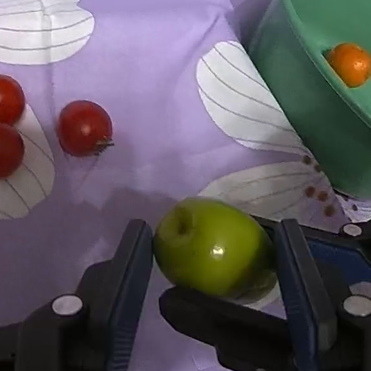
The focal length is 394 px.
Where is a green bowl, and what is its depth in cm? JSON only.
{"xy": [281, 59], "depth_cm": 23.8}
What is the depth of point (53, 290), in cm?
15.2
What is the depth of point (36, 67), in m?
0.193
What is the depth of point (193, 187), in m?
0.214
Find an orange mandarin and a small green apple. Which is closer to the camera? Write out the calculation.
Orange mandarin: pixel (351, 63), depth ~ 33.6 cm
Small green apple: pixel (211, 252), depth ~ 11.0 cm
Compare the depths: 11.0 < 33.6
Closer to the camera: small green apple
